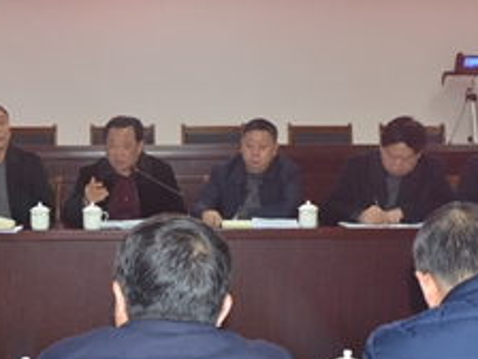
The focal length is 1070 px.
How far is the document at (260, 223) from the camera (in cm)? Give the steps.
Endpoints: (221, 223), (298, 222)
Real span ≈ 36.4 cm
Apparent span = √((298 - 221)² + (223 - 222)²) = 77 px
Distance from the camera = focal length × real span / apparent span = 1070 × 36.4 / 77 = 505.8 cm
